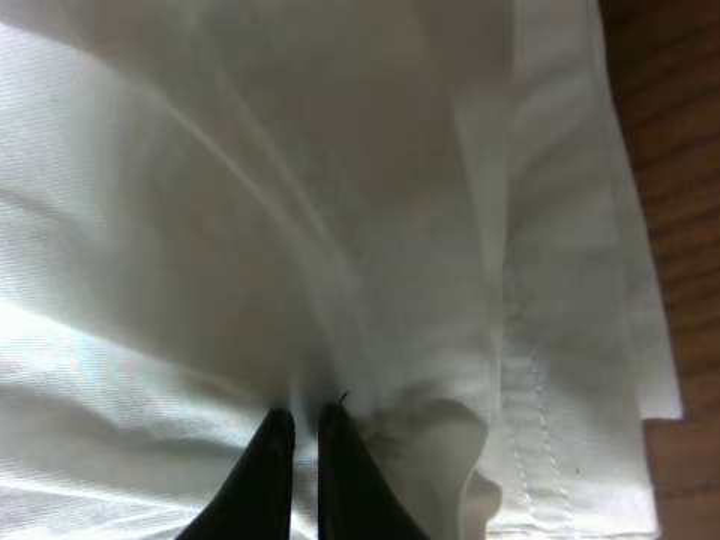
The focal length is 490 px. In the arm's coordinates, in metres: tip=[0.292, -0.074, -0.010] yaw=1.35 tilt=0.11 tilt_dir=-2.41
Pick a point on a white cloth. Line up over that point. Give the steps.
White cloth: pixel (149, 248)
Spot straight below the gripper: (306, 437)
Offset right in the image ≈ -0.028 m
Offset up in the image ≈ 0.039 m
Image right, in the arm's axes = (cos(yaw), sin(yaw)) = (cos(1.35), sin(1.35)) = (0.219, 0.976)
Image up, in the arm's axes = (-sin(yaw), cos(yaw)) = (-0.976, 0.219)
Move = offset right × image right + offset up × image up = -0.028 × (0.219, 0.976) + 0.039 × (-0.976, 0.219) = (-0.044, -0.019) m
New position = tip + move = (0.292, -0.074) + (-0.044, -0.019) = (0.248, -0.093) m
Distance to move = √((-0.044)² + (-0.019)²) = 0.048 m
Lined up already (within 0.02 m)? 0.048 ≥ 0.02, so no
